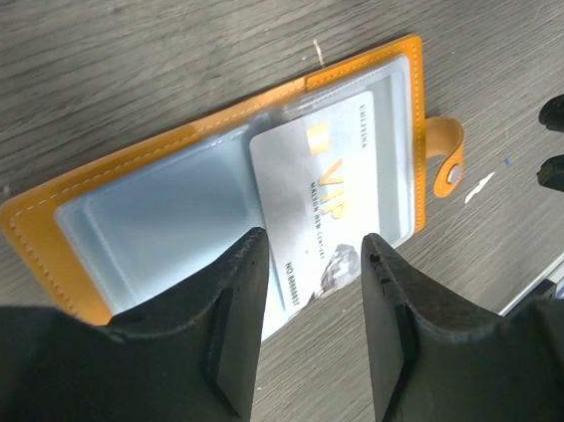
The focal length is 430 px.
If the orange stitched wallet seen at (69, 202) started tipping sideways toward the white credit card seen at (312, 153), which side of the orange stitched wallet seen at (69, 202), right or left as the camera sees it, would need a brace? right
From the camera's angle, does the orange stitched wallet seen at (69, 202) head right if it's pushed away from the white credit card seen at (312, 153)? no
